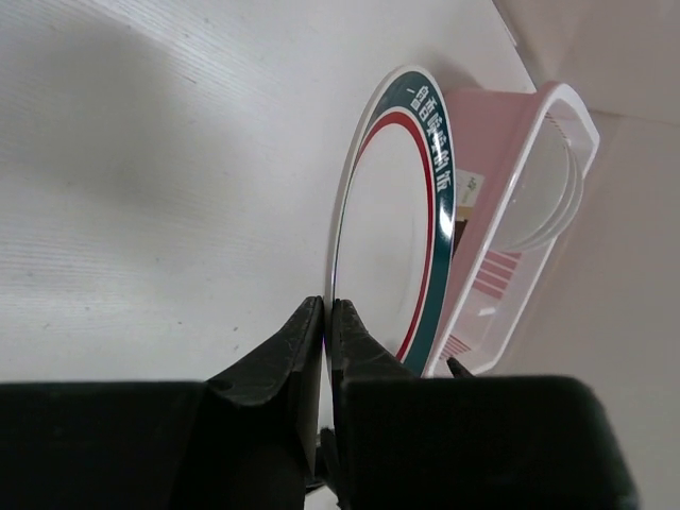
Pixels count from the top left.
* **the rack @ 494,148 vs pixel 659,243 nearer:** The rack @ 494,148.
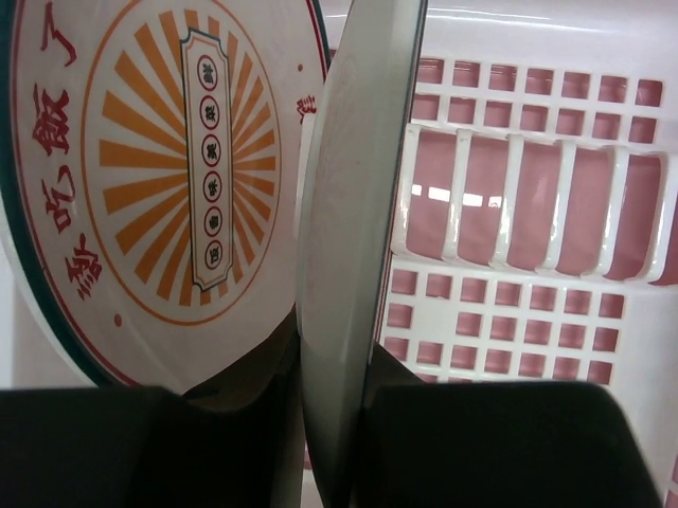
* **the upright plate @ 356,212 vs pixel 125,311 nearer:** The upright plate @ 356,212.
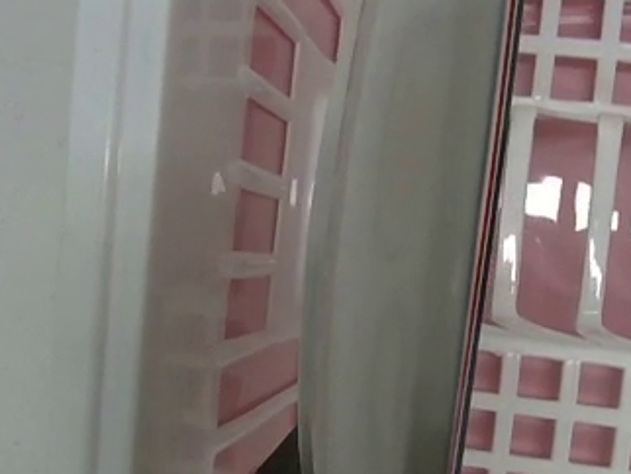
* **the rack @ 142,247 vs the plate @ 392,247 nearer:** The plate.
